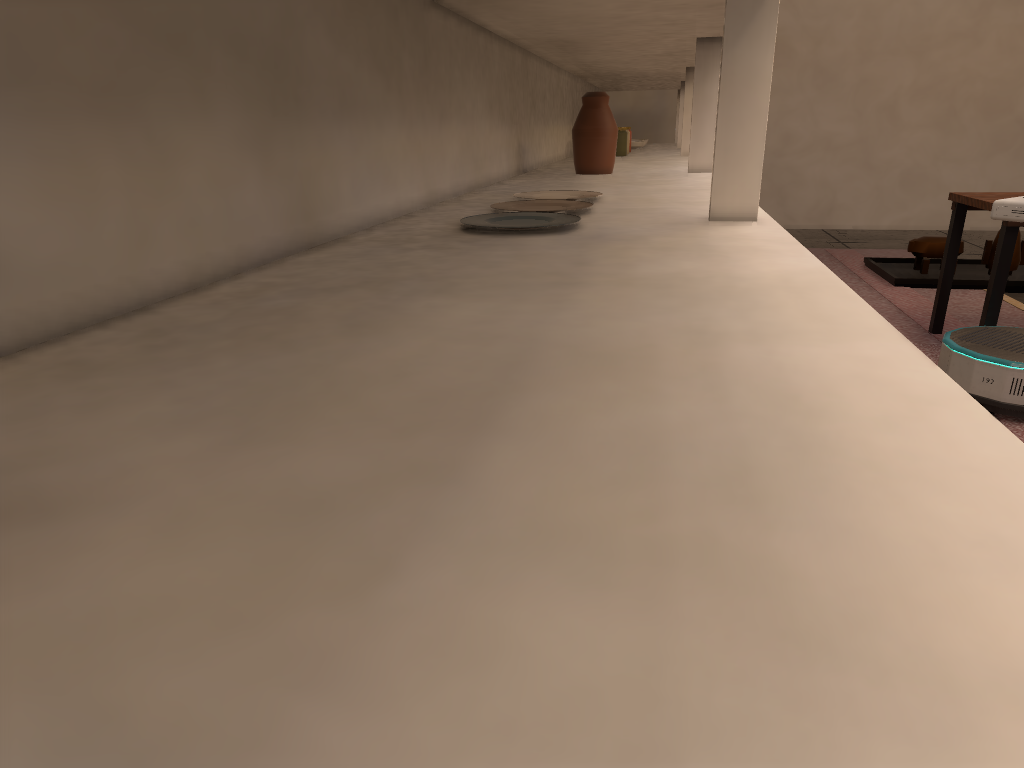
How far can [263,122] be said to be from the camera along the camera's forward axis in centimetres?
110.0

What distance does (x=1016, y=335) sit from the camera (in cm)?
308.9

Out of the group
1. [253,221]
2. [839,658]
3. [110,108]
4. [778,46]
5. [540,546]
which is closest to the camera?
[839,658]

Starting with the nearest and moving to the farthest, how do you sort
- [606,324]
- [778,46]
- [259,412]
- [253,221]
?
1. [259,412]
2. [606,324]
3. [253,221]
4. [778,46]

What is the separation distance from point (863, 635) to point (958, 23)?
8.877 metres

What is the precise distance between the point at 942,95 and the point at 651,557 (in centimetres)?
880.0

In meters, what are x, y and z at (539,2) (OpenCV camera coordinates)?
(0.076, -1.052, 1.907)

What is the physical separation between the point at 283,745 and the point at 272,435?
0.914 ft

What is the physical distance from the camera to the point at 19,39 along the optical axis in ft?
2.231

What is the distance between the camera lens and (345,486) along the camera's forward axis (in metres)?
0.419

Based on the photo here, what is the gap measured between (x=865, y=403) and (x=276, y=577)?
1.424 ft

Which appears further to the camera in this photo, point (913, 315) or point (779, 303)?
point (913, 315)

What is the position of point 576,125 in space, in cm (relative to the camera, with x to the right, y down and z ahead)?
(27.3, -109.5, 293.0)

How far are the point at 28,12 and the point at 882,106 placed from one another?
8.472 metres

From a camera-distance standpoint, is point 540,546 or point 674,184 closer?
point 540,546

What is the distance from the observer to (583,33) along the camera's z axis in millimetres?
2576

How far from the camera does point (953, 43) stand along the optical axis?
709.0 centimetres

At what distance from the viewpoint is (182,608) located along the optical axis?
0.314 m

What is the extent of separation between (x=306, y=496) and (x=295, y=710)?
165 mm

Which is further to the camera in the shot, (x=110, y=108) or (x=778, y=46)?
(x=778, y=46)

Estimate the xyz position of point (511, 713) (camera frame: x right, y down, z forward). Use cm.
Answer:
(0.0, 12.1, 25.5)

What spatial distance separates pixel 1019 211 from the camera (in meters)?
2.733

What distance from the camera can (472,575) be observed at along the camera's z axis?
0.333 meters
